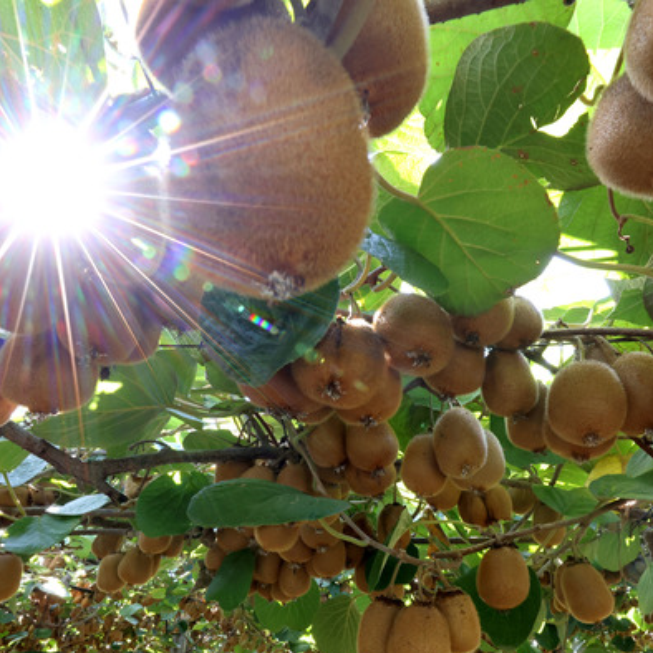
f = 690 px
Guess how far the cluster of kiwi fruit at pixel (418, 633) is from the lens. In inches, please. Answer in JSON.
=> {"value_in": 23.8}
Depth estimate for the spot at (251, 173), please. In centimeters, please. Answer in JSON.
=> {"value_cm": 24.8}
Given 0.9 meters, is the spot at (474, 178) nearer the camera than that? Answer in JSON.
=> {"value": true}
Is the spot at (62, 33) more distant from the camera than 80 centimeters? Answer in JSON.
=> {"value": false}
